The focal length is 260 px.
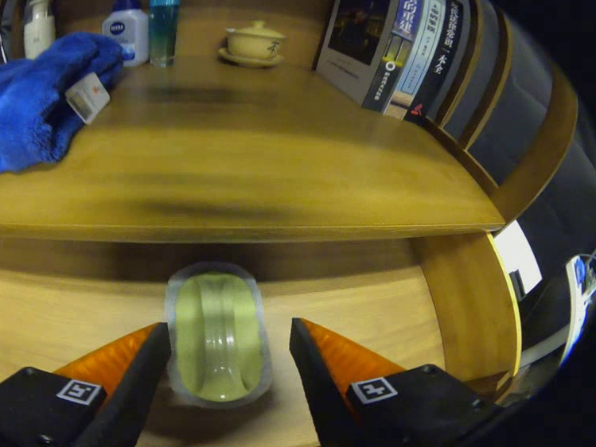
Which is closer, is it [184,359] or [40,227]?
[40,227]

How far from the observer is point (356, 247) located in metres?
0.26

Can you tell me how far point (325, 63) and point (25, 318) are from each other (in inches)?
20.48

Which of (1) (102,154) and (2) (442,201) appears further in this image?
(2) (442,201)

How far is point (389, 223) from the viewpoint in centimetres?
14.5

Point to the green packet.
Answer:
[218,336]

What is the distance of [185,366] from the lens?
0.13 metres

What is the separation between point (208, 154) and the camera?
0.458 feet

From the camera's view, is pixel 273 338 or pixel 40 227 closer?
pixel 40 227

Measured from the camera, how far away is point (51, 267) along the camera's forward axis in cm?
14.8

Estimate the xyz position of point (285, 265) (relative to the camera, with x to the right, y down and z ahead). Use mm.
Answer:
(-10, 42, 225)

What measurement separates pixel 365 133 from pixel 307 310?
184 millimetres

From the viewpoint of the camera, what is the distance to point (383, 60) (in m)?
0.22

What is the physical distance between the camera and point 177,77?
0.745ft

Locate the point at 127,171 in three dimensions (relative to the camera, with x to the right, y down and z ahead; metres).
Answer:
(-0.088, -0.033, 0.113)

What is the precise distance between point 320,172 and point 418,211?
73 millimetres

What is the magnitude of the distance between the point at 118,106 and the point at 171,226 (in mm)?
156

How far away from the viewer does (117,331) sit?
14.4 centimetres
